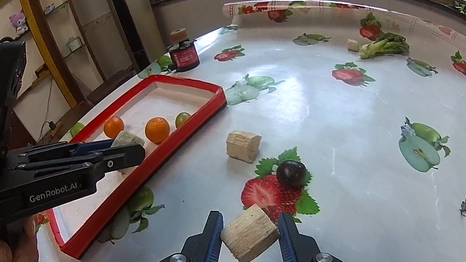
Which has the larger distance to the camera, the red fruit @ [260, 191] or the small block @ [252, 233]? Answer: The red fruit.
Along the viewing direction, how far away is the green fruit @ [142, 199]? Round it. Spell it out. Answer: Twenty-three centimetres.
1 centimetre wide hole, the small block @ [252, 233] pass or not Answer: No.
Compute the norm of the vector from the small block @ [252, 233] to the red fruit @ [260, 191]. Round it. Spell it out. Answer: Ten centimetres.
